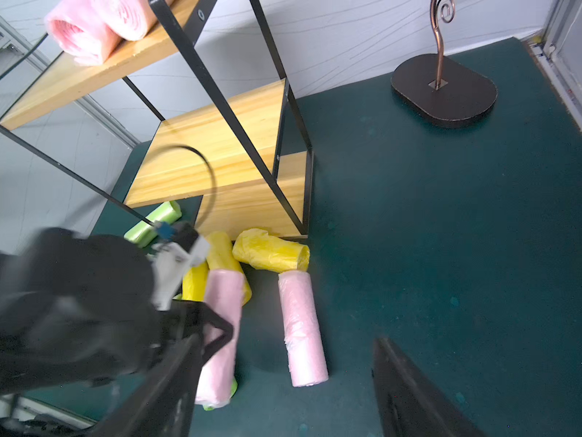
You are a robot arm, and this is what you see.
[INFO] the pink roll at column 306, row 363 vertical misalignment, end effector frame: Down by 8.6 inches.
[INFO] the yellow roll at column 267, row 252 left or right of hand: Left.
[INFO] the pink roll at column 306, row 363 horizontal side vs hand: Right.
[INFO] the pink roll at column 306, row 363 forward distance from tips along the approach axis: 5.8 inches.
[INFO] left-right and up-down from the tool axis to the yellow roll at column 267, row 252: Left by 1.0 inches, then down by 6.0 inches.
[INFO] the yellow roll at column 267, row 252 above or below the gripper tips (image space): Above.
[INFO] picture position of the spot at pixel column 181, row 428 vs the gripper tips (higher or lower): Lower.
